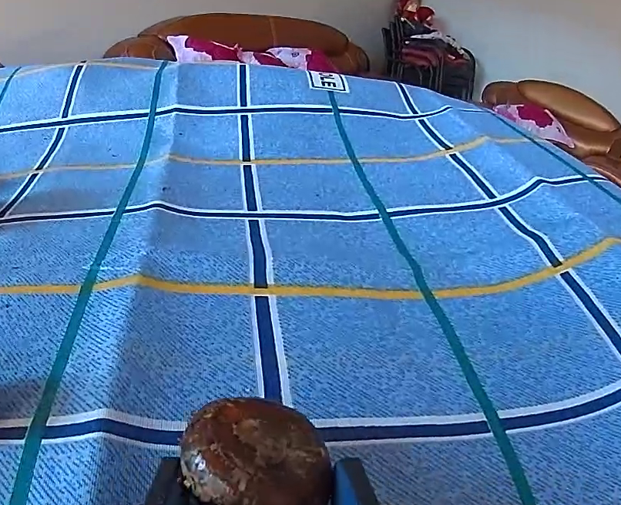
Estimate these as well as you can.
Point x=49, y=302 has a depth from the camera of 17.5cm.
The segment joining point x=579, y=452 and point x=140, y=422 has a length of 15.0cm.
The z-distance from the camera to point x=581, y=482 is 12.8cm.
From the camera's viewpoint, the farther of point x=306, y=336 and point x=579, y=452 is point x=306, y=336.
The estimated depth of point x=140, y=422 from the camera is 12.8cm.
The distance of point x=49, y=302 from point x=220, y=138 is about 21.6cm.
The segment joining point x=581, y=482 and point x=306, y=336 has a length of 11.7cm.
